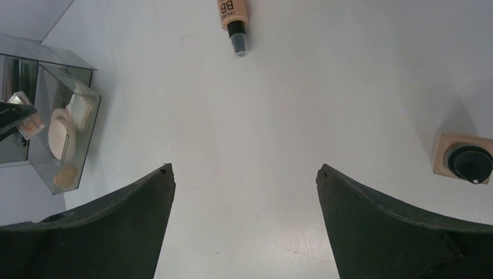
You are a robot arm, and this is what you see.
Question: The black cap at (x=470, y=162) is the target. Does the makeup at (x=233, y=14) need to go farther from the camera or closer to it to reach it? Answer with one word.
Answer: closer

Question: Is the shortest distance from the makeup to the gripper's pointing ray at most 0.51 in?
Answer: nope

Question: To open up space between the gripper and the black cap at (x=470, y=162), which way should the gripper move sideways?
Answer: left

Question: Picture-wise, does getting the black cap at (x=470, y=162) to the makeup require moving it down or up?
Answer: up

